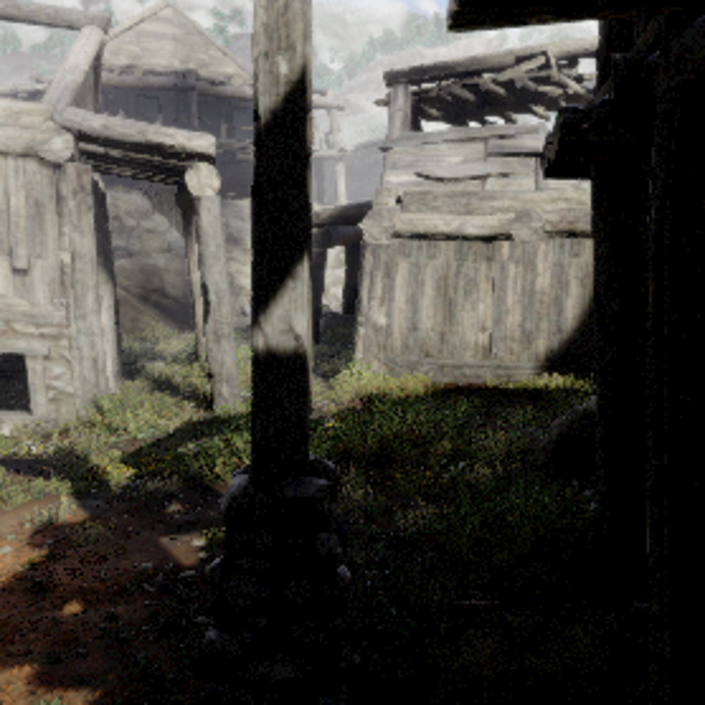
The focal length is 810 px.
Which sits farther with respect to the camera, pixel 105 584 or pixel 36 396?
pixel 36 396

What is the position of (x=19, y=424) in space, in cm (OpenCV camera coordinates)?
(-485, 101, 1174)

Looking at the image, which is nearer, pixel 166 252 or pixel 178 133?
pixel 178 133

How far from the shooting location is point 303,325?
409cm

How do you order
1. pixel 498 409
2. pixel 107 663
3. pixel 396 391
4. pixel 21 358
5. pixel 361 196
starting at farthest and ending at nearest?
pixel 361 196 → pixel 21 358 → pixel 396 391 → pixel 498 409 → pixel 107 663

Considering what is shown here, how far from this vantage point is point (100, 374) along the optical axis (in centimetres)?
1211

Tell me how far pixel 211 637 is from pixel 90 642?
1715 millimetres

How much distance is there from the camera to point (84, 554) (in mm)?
6881

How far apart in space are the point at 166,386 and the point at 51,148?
5.07 metres

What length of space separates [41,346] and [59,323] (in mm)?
413

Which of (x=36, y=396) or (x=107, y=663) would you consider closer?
(x=107, y=663)

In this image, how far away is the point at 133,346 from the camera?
22378 millimetres

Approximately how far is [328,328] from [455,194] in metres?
10.4

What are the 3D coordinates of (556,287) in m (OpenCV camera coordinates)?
(3.37, -1.13, 13.60)

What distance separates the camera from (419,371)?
1418cm

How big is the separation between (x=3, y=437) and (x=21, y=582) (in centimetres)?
591

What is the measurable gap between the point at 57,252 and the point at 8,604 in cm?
702

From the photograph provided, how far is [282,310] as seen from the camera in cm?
407

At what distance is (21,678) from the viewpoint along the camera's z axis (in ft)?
16.2

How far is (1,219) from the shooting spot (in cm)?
1168

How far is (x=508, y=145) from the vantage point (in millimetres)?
14407

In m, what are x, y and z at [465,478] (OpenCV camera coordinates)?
(1.07, 1.18, 8.06)

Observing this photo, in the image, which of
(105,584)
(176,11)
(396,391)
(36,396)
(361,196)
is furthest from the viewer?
(361,196)
